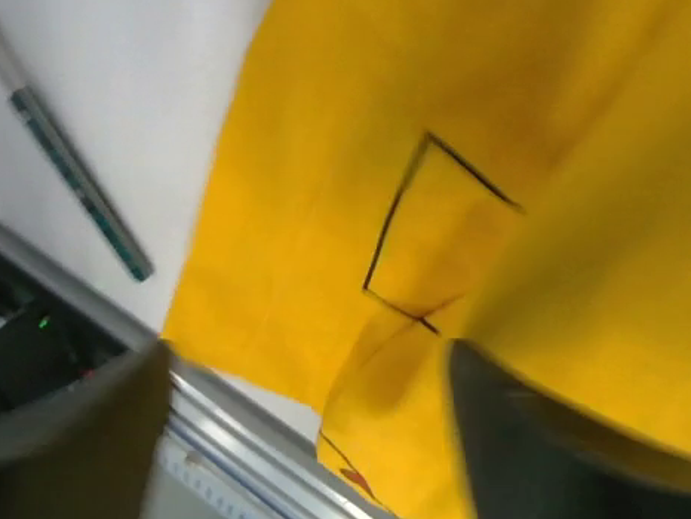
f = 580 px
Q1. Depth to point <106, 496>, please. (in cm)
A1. 9.8

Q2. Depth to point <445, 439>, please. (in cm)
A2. 21.3

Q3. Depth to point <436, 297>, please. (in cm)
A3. 21.1

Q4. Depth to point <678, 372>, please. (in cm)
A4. 16.3

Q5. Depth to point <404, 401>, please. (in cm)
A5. 21.8

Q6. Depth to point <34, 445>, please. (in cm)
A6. 7.8

